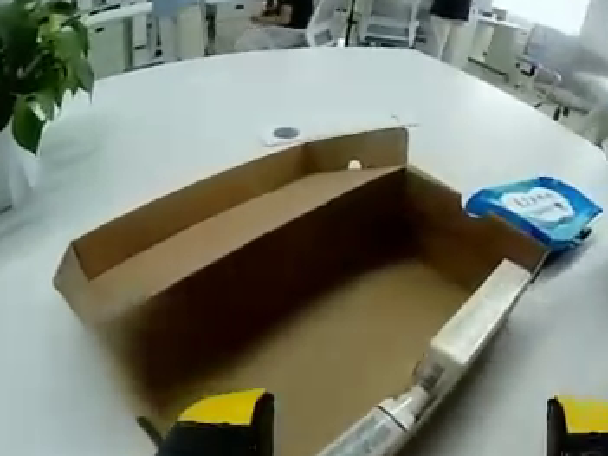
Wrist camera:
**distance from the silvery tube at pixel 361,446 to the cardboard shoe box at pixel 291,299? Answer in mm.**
The direct distance between the silvery tube at pixel 361,446 and the cardboard shoe box at pixel 291,299 works out to 140 mm.

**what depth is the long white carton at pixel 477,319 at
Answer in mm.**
The distance between the lens and the long white carton at pixel 477,319 is 216 mm.

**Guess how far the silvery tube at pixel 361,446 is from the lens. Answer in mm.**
The camera's distance to the silvery tube at pixel 361,446 comes out to 188 mm.

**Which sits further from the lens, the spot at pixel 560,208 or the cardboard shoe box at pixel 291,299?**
When the cardboard shoe box at pixel 291,299 and the spot at pixel 560,208 are compared by camera distance, the farther is the spot at pixel 560,208.

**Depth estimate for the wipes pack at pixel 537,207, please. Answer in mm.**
The wipes pack at pixel 537,207 lies at roughly 359 mm from the camera.

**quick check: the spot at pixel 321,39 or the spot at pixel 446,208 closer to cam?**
Comparing the spot at pixel 321,39 with the spot at pixel 446,208, the nearer to the camera is the spot at pixel 446,208.

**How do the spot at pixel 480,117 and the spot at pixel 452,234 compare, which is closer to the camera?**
Of the two, the spot at pixel 480,117 and the spot at pixel 452,234, the one nearest the camera is the spot at pixel 452,234.

